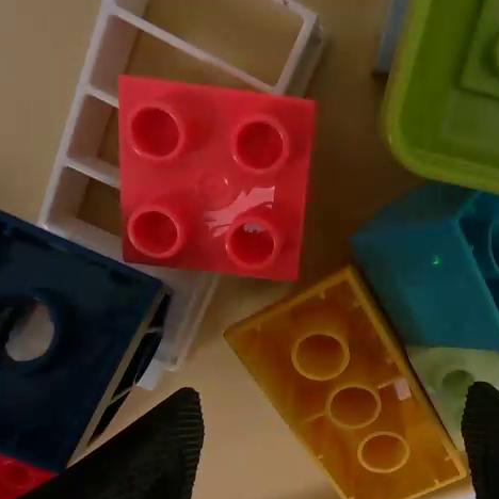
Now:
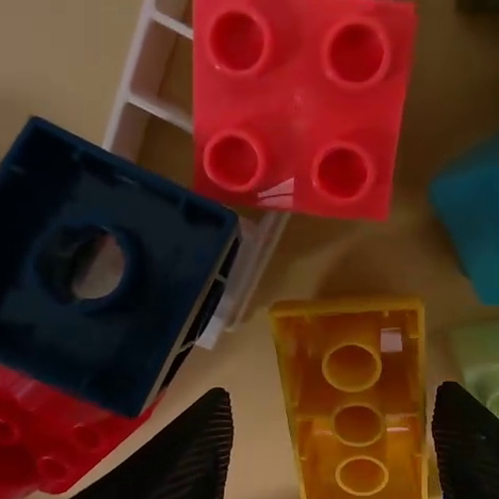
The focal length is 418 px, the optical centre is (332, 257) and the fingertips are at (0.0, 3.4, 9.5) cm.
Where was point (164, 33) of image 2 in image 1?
[100, 106]
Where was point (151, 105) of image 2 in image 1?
[90, 168]
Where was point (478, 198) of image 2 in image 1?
[388, 254]
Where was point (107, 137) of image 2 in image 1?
[47, 195]
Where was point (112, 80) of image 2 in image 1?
[53, 141]
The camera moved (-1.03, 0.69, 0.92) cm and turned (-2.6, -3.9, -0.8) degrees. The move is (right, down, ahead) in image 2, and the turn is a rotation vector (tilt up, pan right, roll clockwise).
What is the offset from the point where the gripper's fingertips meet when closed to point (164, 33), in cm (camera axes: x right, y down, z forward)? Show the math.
In image 1: (100, 106)
Lens distortion: small
Corrected for the turn = (100, 106) rotated by (2.6, 3.9, 0.8) degrees = (134, 87)
Shift in y = 87 - 33 = 54 px
Pixels from centre = 87 - 257 = -170 px
Depth = (focal length * move down - pixels from centre * move ahead) / shift = (418 * 0.69 - (-170) * 0.92) / 54 = (288.42 - (-156.4)) / 54 = 444.82 / 54 = 8.2 cm
Right of the camera = (x - centre x) * depth / focal length = (164 - 332) * 8.2 / 418 = -3.3 cm
Down from the camera = (y - centre y) * depth / focal length = (33 - 257) * 8.2 / 418 = -4.4 cm
From the fingertips = (right, down, depth) - fingertips = (-3.3, -4.4, 8.2) - (0.0, 3.4, 9.5) = (-3.3, -7.8, -1.3) cm
Is that point where the fingertips would close? no
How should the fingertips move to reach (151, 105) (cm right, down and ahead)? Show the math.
In image 1: (90, 168)
Lens distortion: small
Corrected for the turn = (90, 168) rotated by (2.6, 3.9, 0.8) degrees = (126, 148)
Shift in y = 148 - 105 = 43 px
Pixels from centre = 148 - 257 = -109 px
Depth = (focal length * move down - pixels from centre * move ahead) / shift = (418 * 0.69 - (-109) * 0.92) / 43 = (288.42 - (-100.28)) / 43 = 388.7 / 43 = 9.0 cm
Right of the camera = (x - centre x) * depth / focal length = (151 - 332) * 9.0 / 418 = -3.9 cm
Down from the camera = (y - centre y) * depth / focal length = (105 - 257) * 9.0 / 418 = -3.3 cm
From the fingertips = (right, down, depth) - fingertips = (-3.9, -3.3, 9.0) - (0.0, 3.4, 9.5) = (-3.9, -6.7, -0.5) cm
Is that point where the fingertips would close? no
